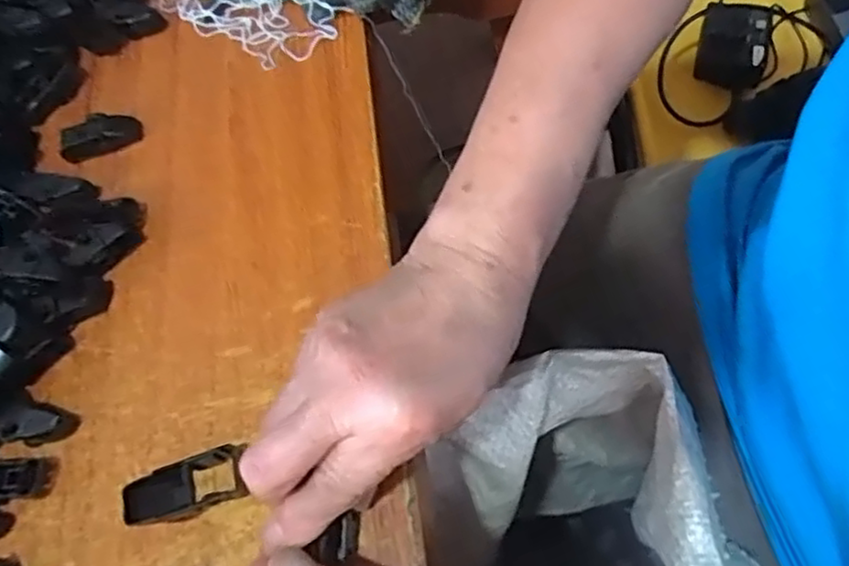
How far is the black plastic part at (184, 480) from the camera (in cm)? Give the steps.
Endpoints: (121, 510), (239, 466)
Actual span ~ 5.7 cm
Span in the image = sqrt((239 - 121)**2 + (510 - 466)**2) = 126 px
Focal length ~ 690 px
Distance from the camera = focal length * actual span / span in the image = 690 * 5.7 / 126 = 31.2 cm
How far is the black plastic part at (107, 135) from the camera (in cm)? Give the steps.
Endpoints: (59, 148), (141, 121)
Actual span ~ 5.3 cm
Span in the image = sqrt((141 - 59)**2 + (148 - 121)**2) = 86 px
Distance from the camera = focal length * actual span / span in the image = 690 * 5.3 / 86 = 42.5 cm
